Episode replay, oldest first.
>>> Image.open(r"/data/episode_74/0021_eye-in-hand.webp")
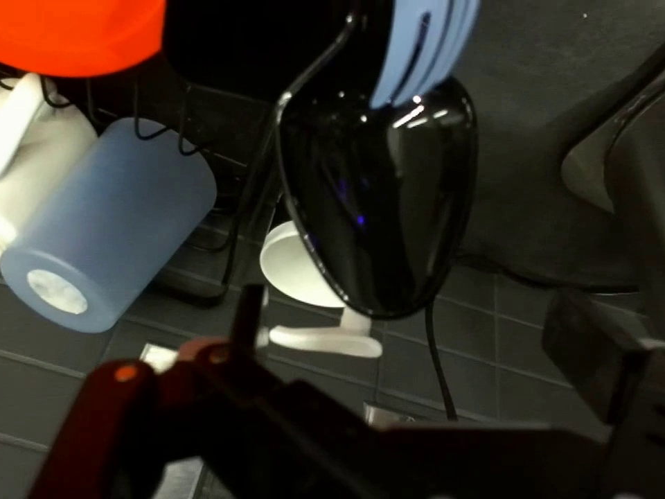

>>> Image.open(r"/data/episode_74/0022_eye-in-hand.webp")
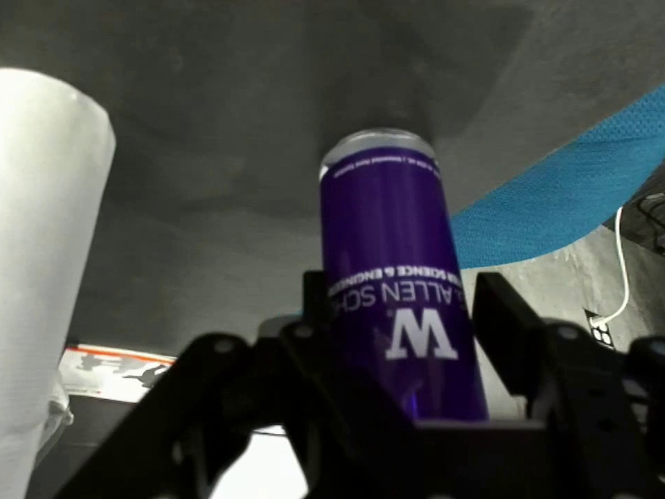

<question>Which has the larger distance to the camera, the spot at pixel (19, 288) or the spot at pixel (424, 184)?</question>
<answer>The spot at pixel (424, 184).</answer>
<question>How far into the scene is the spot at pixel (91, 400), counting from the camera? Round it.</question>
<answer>Close to 50cm.</answer>
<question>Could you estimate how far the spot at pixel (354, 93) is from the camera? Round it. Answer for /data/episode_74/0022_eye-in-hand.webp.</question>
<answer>Estimated at 19cm.</answer>
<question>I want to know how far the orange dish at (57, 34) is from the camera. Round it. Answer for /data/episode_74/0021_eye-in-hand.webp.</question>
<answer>24cm or so.</answer>
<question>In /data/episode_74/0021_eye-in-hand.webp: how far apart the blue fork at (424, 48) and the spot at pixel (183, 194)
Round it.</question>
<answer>Looks like 24cm.</answer>
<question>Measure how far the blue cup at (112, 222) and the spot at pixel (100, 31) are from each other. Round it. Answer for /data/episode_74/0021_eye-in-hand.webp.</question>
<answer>Somewhere around 10cm.</answer>
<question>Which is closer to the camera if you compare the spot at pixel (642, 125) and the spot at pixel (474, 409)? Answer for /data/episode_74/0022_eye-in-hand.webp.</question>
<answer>Looks like the spot at pixel (474, 409).</answer>
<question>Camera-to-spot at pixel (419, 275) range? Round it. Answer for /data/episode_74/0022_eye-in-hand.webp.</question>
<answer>15cm.</answer>
